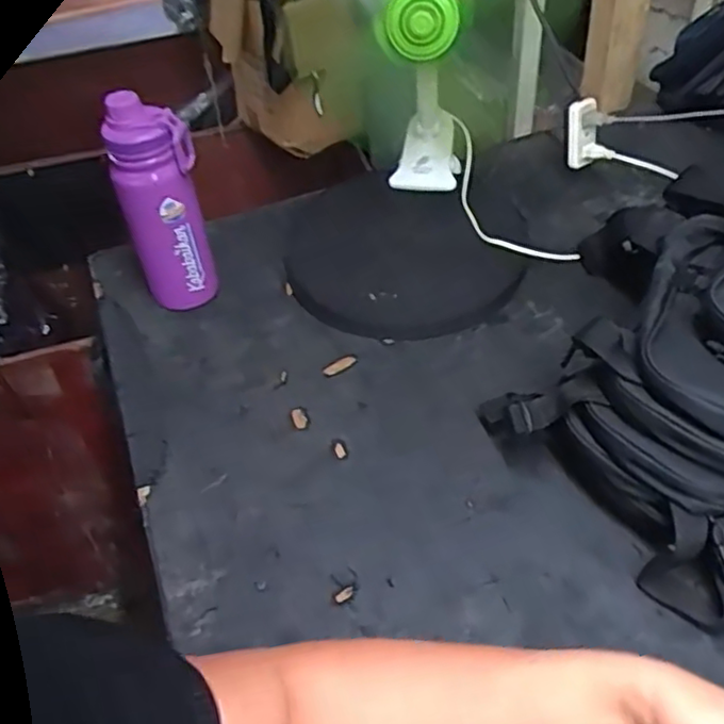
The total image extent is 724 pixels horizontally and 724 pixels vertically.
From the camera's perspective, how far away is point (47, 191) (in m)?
1.44

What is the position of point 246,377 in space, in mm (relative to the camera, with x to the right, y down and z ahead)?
(-119, 16, 735)

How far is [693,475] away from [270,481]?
1.127 ft

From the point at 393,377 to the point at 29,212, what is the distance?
1.07m

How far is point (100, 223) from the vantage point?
1.49m

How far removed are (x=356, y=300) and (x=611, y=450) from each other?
1.079ft

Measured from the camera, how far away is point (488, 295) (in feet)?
2.56

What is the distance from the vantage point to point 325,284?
0.81m

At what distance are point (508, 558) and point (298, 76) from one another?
93.7cm

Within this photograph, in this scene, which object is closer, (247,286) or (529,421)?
(529,421)

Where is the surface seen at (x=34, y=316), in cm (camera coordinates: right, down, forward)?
(-58.3, -8.1, 126.8)

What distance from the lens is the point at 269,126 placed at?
52.95 inches

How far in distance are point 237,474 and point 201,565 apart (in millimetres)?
87

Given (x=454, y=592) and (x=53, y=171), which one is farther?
(x=53, y=171)

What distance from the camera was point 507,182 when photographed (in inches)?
37.63

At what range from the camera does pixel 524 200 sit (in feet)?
3.06

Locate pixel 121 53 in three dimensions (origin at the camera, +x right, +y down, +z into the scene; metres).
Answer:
(-0.695, -0.893, 2.062)

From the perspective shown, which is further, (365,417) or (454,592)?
(365,417)

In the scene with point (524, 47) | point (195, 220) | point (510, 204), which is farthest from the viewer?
point (524, 47)

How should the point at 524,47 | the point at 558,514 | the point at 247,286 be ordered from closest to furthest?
the point at 558,514 < the point at 247,286 < the point at 524,47

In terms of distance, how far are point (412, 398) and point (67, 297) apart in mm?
1104

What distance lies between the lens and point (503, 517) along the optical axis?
60.5 centimetres

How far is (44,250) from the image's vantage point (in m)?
1.50
